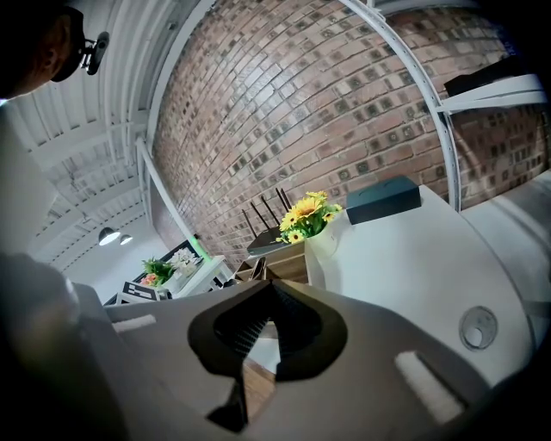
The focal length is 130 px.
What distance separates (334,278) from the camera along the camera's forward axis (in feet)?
0.90

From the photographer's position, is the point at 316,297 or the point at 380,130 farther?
the point at 380,130

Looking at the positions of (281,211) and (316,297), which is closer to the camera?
(316,297)

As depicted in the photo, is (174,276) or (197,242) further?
(197,242)

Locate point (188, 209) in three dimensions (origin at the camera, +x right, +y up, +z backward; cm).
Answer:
(-102.7, 9.2, -138.2)

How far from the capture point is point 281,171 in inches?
24.09

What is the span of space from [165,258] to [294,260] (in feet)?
5.67

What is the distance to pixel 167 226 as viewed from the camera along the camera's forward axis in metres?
2.40

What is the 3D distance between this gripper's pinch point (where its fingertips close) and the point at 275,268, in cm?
17.2

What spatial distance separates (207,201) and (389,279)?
123.3 centimetres

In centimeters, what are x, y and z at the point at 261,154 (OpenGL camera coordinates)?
(-6.9, 31.7, -61.9)

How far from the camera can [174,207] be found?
4.209 ft

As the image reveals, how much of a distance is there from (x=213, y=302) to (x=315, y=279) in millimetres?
195

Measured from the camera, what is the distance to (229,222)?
1051 millimetres

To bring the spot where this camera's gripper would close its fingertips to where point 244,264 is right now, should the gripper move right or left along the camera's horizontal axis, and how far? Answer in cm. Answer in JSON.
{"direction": "left", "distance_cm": 7.6}

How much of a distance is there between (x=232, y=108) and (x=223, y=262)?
0.94 metres

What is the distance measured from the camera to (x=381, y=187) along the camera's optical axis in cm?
37.4

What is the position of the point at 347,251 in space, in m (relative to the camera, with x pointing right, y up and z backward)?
(0.198, -0.092, -0.325)

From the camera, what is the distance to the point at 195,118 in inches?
26.98

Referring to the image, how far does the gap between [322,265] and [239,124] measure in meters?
0.73

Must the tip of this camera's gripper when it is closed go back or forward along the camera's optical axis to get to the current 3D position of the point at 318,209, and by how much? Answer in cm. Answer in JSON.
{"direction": "forward", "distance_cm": 21.4}

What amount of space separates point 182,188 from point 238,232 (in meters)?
0.81

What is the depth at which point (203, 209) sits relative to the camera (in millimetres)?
1180

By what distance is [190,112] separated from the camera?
0.68m

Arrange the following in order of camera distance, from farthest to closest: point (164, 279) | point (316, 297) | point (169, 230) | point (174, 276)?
point (169, 230), point (174, 276), point (164, 279), point (316, 297)

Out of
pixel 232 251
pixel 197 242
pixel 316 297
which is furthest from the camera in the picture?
pixel 232 251

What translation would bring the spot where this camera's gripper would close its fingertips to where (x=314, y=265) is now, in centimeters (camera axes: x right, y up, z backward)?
(8.8, -4.5, -14.4)
